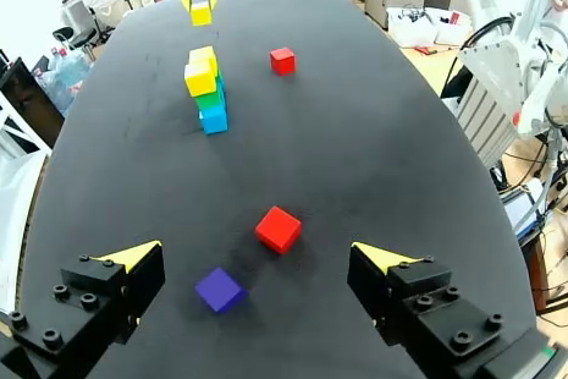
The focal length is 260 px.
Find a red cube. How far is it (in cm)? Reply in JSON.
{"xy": [280, 226], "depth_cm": 22.6}
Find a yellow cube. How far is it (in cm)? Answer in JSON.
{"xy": [198, 73], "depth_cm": 28.1}
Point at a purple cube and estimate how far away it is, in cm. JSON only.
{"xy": [220, 290], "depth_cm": 19.6}
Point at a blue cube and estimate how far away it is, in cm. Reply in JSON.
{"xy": [211, 116], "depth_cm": 31.9}
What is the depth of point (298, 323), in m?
0.194
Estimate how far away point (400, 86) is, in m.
0.348
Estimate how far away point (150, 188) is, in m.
0.303
